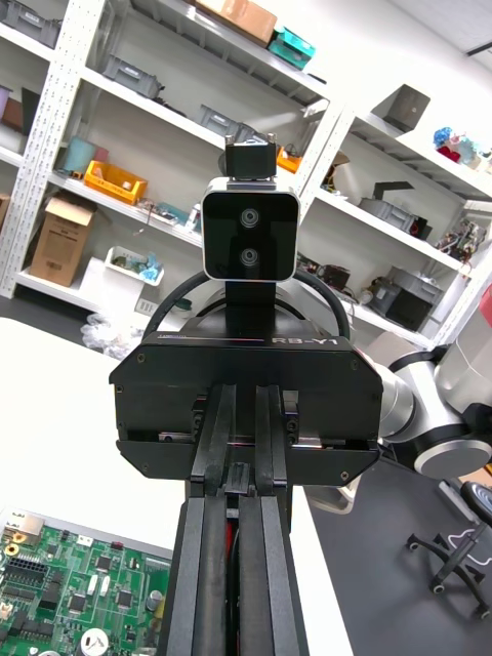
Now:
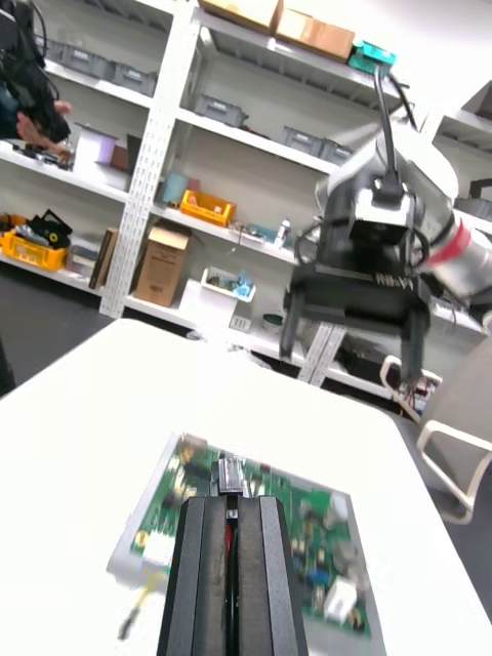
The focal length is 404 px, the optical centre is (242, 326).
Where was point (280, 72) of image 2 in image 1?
[200, 44]
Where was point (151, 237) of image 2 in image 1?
[49, 209]
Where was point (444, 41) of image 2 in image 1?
[361, 42]
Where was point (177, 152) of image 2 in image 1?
[84, 115]
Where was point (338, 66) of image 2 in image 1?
[259, 49]
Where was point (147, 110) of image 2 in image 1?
[47, 63]
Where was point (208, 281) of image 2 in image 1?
[113, 261]
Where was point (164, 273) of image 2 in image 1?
[64, 249]
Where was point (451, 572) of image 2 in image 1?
[320, 599]
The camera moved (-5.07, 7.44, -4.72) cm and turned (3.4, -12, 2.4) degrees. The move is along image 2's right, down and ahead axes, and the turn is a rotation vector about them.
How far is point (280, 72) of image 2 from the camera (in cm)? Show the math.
Same point in image 1: (200, 44)
Lens distortion: small
Corrected for the turn = (200, 44) rotated by (-3.4, 12, -2.4) degrees = (274, 79)
Disparity in y = 79 - 72 = 7 px, too small to triangulate
Depth by eye ≈ 269.7 cm
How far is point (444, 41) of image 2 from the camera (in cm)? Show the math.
Same point in image 1: (361, 42)
Lens distortion: too large to triangulate
Depth by eye ≈ 255.7 cm
